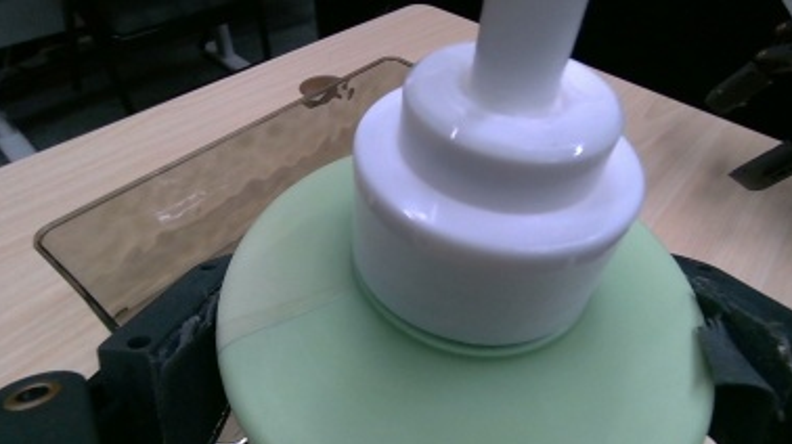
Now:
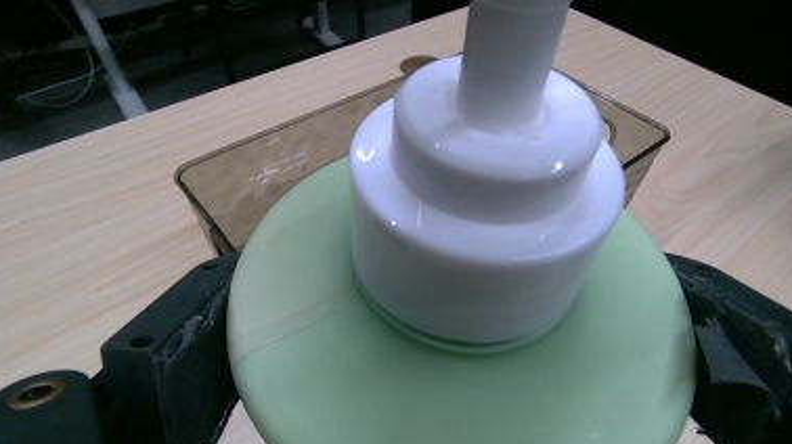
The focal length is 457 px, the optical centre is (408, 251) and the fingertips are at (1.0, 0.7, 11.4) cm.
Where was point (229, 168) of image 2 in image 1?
[106, 222]
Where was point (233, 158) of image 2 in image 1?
[110, 210]
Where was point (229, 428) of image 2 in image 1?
out of view
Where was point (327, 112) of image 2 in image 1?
[219, 145]
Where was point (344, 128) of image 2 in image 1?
[239, 163]
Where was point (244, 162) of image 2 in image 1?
[125, 212]
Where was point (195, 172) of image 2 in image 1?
[60, 232]
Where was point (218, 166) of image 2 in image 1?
[92, 221]
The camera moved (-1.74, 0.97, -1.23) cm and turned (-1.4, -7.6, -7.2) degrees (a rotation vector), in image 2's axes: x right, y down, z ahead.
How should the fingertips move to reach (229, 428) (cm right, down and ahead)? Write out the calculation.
Match in image 1: out of view, so can't triangulate
Depth ≈ 23.7 cm
Right of the camera ≈ -9.4 cm
Down from the camera ≈ 9.3 cm
Offset = (right, down, depth) - fingertips = (-9.4, 9.3, 23.7) - (1.0, 0.7, 11.4) = (-10.4, 8.6, 12.3) cm
Is that point where the fingertips would close? no
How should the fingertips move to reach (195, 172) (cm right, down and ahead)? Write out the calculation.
Match in image 1: (60, 232)
Lens distortion: small
Without the rotation = (60, 232) rotated by (1.4, 7.6, 7.2) degrees = (152, 187)
Parallax in x = 152 - 195 = -43 px
Pixels from centre = 152 - 408 = -256 px
Depth = (focal length × move right - pixels from centre × move ahead) / parallax = (457 × (-1.74) - (-256) × (-1.23)) / (-43) = (-795.18 - 314.88) / (-43) = -1110.06 / (-43) = 25.8 cm
Right of the camera = (x - centre x) × depth / focal length = (195 - 408) × 25.8 / 457 = -12.0 cm
Down from the camera = (y - centre y) × depth / focal length = (172 - 251) × 25.8 / 457 = -4.5 cm
Offset = (right, down, depth) - fingertips = (-12.0, -4.5, 25.8) - (1.0, 0.7, 11.4) = (-13.0, -5.2, 14.4) cm
Is that point where the fingertips would close? no
